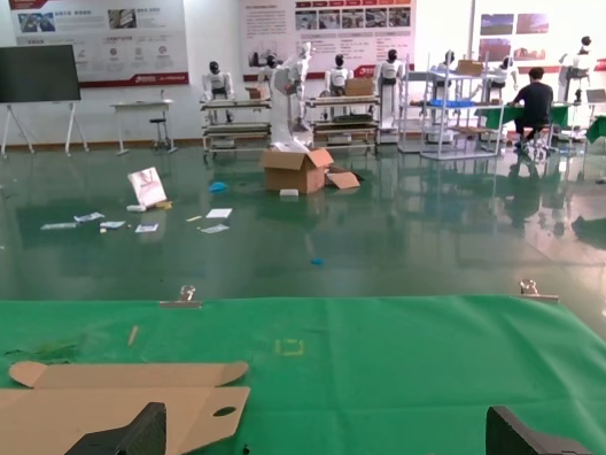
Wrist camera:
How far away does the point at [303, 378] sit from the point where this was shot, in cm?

56.7 cm.

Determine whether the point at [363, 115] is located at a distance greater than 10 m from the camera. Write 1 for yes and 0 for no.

0

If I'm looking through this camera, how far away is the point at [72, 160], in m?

6.435 m.

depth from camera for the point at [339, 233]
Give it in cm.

370.8 cm.

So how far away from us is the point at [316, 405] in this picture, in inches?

20.5 in.

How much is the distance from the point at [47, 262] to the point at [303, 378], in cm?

320.0 cm.

